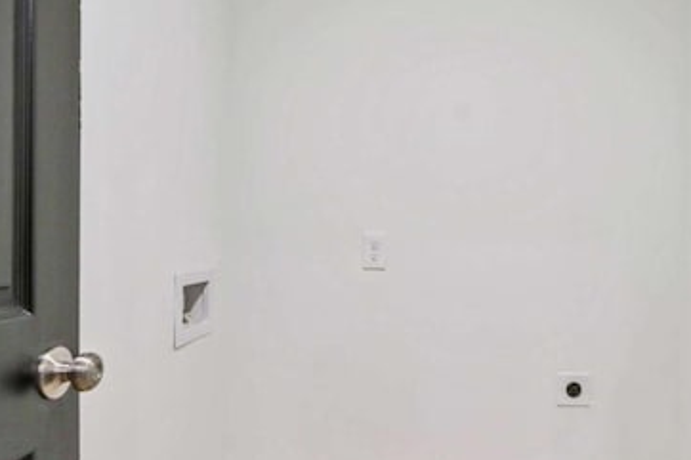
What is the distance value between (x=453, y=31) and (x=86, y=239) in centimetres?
141

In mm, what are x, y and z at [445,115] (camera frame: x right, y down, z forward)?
(357, -400, 2164)

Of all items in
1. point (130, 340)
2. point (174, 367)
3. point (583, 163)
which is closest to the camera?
point (130, 340)

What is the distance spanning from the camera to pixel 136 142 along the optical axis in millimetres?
1563

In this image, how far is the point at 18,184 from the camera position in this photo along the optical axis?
0.84 meters

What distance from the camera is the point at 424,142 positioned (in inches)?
85.5

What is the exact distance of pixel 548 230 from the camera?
2.11 m

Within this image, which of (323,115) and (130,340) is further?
(323,115)

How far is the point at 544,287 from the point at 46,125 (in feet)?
5.49

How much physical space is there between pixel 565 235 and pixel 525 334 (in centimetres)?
38

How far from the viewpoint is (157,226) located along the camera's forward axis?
1.68 meters

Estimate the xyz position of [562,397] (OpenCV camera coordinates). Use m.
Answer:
(0.77, 0.59, 2.09)

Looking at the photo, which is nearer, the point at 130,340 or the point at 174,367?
the point at 130,340

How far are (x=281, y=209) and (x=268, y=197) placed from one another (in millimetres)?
60

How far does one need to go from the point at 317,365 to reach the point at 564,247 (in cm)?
96

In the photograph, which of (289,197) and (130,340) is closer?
(130,340)

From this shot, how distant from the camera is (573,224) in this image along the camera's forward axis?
2.10m

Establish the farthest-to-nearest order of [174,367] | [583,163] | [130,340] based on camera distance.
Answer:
[583,163] > [174,367] > [130,340]

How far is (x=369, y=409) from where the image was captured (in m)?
2.18

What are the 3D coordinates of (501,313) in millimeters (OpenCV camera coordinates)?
(552, 297, 2130)

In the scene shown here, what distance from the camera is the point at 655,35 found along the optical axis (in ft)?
6.82

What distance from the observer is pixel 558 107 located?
2.11 metres

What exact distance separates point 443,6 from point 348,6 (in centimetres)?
33
